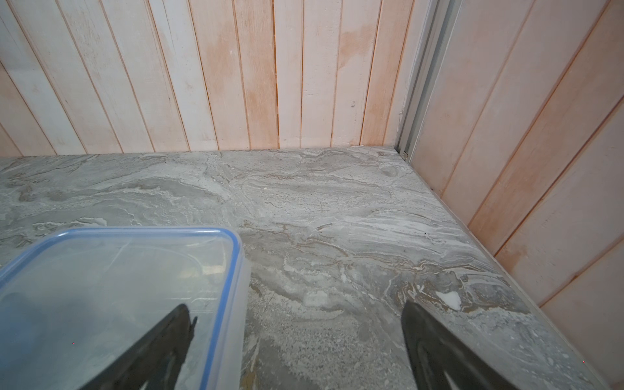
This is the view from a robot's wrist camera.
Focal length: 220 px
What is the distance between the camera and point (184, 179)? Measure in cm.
about 39 cm

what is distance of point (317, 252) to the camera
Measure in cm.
about 26 cm

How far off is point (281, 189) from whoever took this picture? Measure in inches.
about 14 in

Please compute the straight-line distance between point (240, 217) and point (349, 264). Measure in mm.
about 161 mm

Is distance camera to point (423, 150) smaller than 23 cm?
no

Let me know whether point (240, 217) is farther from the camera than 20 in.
no

